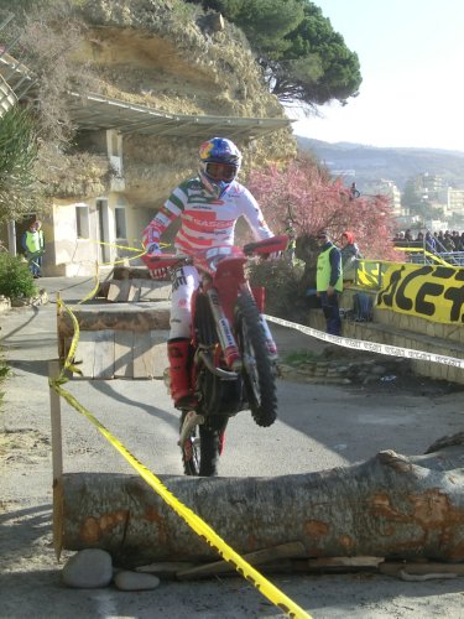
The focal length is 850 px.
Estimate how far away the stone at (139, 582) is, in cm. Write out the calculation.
Opposite edges: (113, 581), (159, 581)
True size ≈ 20.7 cm
Size in pixels = 159 − 113 = 46 px
Distance from the camera = focal length × true size ÷ size in pixels = 850 × 20.7 ÷ 46 = 382.5 cm
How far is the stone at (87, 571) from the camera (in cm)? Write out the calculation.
Opposite edges: (62, 570), (112, 570)
True size ≈ 22.9 cm
Size in pixels = 112 − 62 = 50 px
Distance from the camera = focal length × true size ÷ size in pixels = 850 × 22.9 ÷ 50 = 389.3 cm
